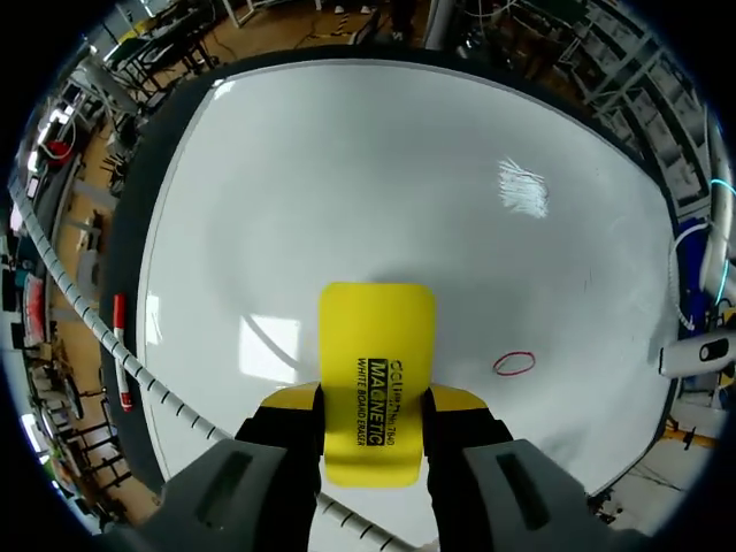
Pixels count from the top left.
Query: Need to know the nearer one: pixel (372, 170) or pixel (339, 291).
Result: pixel (339, 291)
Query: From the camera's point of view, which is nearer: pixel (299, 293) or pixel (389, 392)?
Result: pixel (389, 392)
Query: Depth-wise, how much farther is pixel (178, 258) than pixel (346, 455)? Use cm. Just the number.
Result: 7.7
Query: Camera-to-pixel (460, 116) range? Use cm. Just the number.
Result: 18.7
